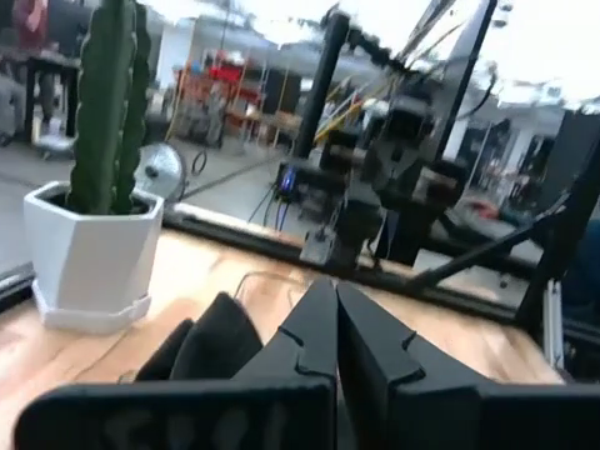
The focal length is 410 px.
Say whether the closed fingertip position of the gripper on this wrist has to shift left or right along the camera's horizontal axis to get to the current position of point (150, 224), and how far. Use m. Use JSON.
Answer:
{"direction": "left", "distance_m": 0.178}

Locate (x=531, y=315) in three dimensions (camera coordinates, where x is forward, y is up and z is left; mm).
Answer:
(733, -166, -426)

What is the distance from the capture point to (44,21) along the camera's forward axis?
327.0 cm

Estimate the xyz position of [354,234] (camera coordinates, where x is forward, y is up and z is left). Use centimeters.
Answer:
(75.9, -1.8, -10.2)

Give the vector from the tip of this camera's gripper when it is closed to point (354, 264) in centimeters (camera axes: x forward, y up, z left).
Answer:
(67.9, -5.7, -9.5)

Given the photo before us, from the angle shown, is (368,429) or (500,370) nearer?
(368,429)

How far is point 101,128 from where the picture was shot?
0.418 metres

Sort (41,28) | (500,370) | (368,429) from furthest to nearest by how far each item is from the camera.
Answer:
(41,28) → (500,370) → (368,429)

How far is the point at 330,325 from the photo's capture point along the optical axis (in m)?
0.078

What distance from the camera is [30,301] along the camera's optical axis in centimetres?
46.9

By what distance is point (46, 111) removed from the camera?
3.518m

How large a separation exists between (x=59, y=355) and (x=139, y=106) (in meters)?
0.269

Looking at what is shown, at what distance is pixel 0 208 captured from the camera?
2.400m

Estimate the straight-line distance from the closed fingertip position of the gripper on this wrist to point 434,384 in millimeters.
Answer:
53

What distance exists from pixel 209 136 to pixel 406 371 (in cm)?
468.1

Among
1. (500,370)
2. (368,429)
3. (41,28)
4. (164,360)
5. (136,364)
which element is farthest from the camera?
(41,28)

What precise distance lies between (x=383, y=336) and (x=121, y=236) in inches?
16.49

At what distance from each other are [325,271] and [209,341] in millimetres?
471

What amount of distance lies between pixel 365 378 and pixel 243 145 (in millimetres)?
4599

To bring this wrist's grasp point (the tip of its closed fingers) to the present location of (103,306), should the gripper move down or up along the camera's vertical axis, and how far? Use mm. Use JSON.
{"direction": "down", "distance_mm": 73}

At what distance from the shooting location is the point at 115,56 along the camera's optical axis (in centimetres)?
40.0

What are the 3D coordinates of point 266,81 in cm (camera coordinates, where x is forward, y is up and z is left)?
(430.0, 151.6, 35.0)

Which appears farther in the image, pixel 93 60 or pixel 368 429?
pixel 93 60

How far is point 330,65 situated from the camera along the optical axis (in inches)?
44.42

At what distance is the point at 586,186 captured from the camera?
2.129ft

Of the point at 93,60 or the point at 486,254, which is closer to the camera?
the point at 93,60

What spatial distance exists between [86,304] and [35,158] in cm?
342.0
